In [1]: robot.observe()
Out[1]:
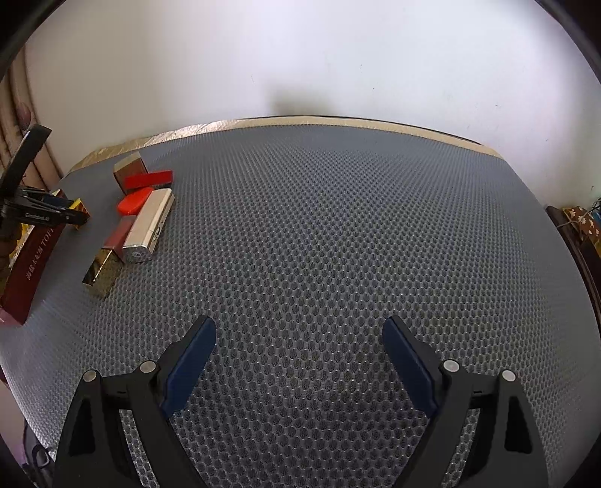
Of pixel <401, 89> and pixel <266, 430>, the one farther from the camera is pixel <401, 89>.
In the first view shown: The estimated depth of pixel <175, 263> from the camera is 0.19 m.
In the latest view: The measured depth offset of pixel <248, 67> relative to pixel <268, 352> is 0.18 m.
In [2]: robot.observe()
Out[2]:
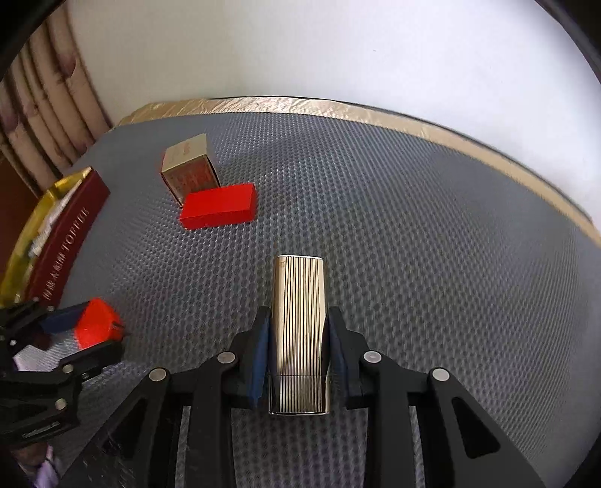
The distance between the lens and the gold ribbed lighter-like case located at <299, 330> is 0.10 m.
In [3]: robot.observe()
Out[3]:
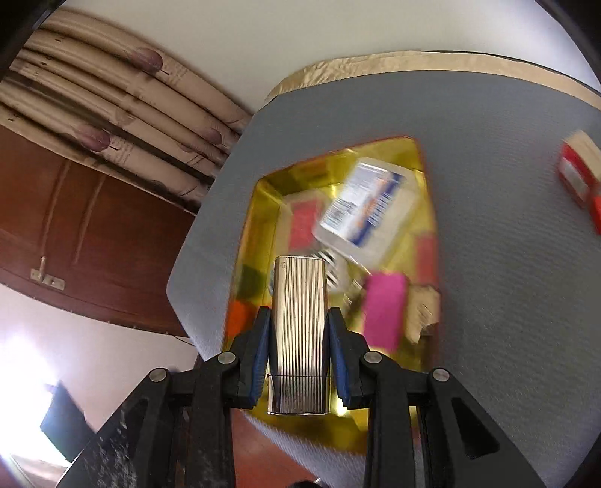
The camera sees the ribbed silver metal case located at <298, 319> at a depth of 0.11 m.
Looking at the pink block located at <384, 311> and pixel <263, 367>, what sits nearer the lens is pixel <263, 367>.
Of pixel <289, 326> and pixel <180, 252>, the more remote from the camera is pixel <180, 252>.
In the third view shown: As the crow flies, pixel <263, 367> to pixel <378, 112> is 0.31 m.
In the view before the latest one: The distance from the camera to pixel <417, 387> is 0.06 m.
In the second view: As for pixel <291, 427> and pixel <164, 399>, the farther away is pixel <291, 427>.
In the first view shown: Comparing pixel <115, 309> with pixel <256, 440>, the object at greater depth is pixel <115, 309>.
